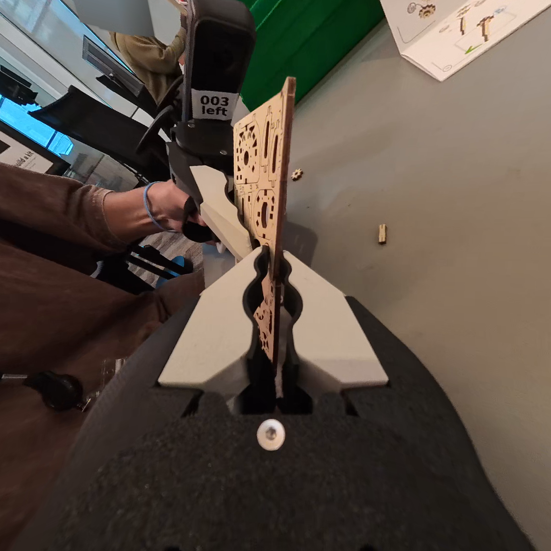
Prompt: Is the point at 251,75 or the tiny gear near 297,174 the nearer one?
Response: tiny gear near 297,174

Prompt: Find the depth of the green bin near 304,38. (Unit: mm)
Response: 308

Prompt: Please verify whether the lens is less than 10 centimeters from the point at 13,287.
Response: no

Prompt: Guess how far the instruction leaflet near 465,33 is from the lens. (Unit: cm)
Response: 20.6

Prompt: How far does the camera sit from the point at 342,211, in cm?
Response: 20.7

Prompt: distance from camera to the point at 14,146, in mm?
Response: 508

